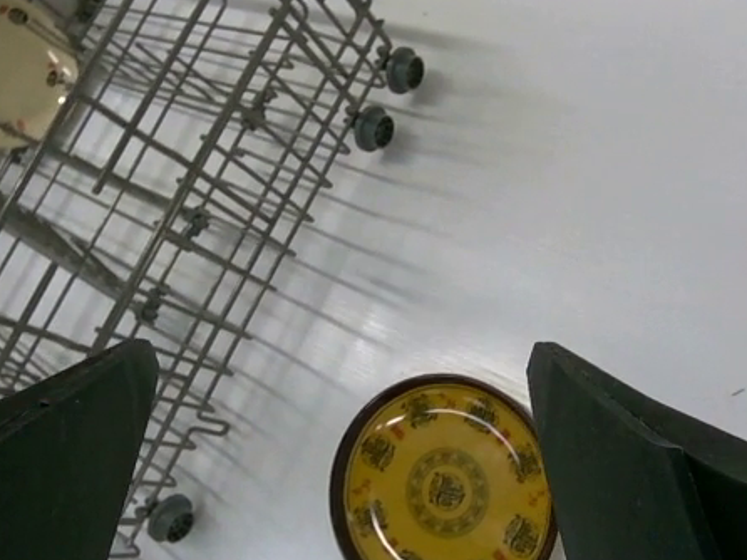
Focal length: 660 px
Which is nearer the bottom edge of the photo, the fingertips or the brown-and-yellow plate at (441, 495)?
The brown-and-yellow plate at (441, 495)

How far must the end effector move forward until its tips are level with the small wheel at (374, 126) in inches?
12.6

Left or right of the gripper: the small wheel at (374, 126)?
right

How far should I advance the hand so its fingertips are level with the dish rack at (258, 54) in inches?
10.4

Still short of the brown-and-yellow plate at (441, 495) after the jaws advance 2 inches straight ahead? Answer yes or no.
Yes

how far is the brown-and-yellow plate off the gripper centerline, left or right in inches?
2.1 right

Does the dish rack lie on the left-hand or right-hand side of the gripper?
left

